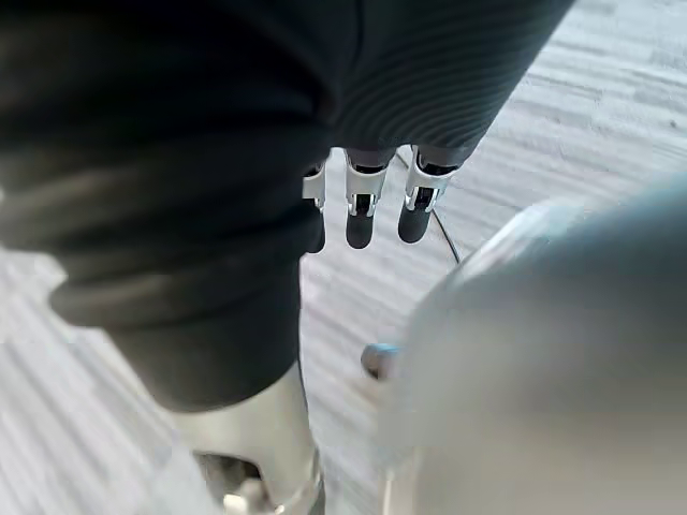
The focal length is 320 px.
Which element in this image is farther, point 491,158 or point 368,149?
point 491,158

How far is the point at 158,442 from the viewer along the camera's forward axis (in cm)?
63.0

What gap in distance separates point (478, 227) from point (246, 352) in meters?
0.598

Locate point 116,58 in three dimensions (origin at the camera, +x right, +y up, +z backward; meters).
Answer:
(-0.027, 0.026, -0.039)

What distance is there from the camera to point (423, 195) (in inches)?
6.17

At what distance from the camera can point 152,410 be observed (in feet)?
2.166

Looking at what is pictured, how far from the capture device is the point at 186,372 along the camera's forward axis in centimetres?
6.0

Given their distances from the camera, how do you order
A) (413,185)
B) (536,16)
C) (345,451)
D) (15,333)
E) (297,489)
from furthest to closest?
(15,333)
(345,451)
(413,185)
(297,489)
(536,16)

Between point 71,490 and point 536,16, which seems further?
point 71,490

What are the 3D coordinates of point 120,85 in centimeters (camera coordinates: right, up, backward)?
(-2.7, 2.3, -4.0)

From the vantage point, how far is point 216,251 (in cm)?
5.4

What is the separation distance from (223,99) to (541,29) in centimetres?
6.4

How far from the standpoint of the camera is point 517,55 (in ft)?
0.226

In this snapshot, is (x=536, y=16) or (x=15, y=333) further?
(x=15, y=333)

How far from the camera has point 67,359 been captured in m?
0.771

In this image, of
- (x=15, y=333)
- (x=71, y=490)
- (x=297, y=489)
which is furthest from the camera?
(x=15, y=333)

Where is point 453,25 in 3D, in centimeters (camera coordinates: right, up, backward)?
(2.1, 4.5, -5.9)

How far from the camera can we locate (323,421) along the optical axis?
569 mm

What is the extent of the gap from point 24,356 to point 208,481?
1.079 meters

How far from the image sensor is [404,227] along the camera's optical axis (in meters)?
0.186

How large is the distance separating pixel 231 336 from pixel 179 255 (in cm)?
1.8

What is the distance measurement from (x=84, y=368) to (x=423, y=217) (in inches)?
34.94

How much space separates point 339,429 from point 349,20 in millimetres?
593
